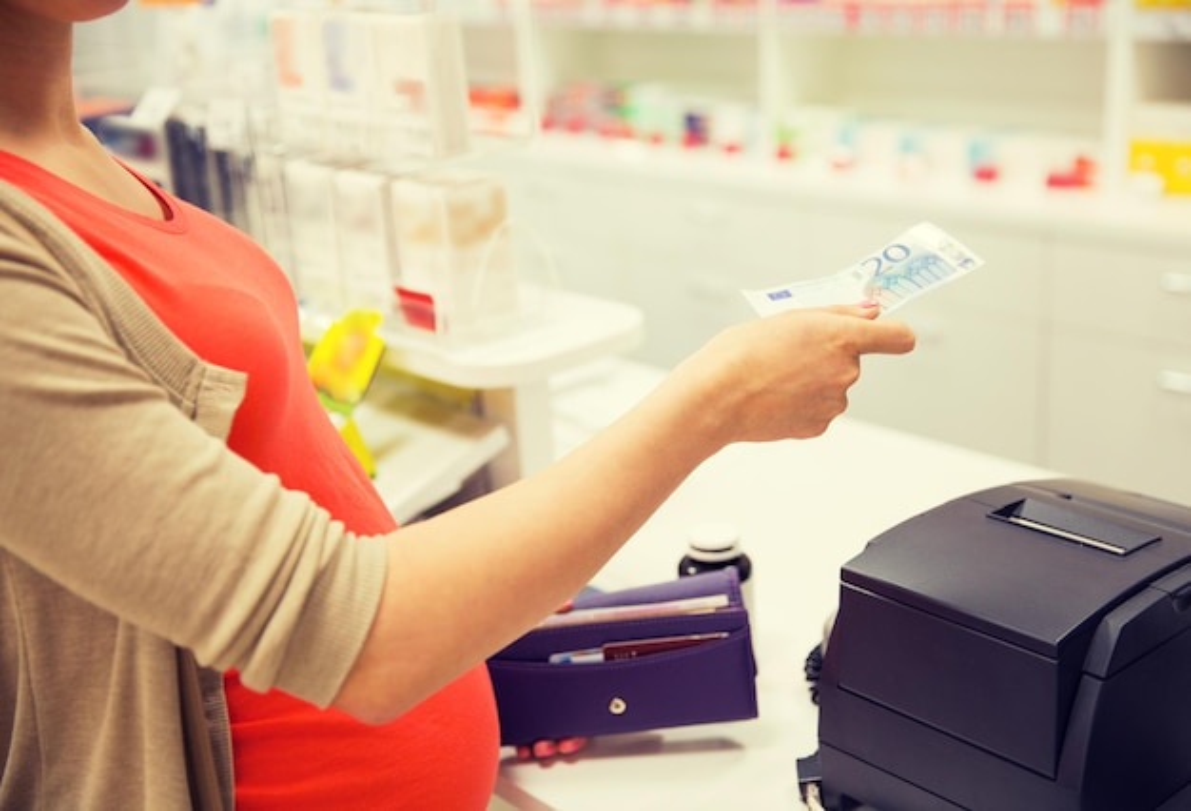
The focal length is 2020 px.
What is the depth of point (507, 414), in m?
1.51
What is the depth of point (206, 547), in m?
0.93
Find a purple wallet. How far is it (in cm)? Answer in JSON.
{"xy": [634, 676], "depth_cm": 122.4}
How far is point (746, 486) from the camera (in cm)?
156.7
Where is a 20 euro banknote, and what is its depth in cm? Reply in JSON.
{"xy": [878, 275], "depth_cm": 117.9}
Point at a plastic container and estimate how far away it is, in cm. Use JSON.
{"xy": [718, 556], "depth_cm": 128.6}
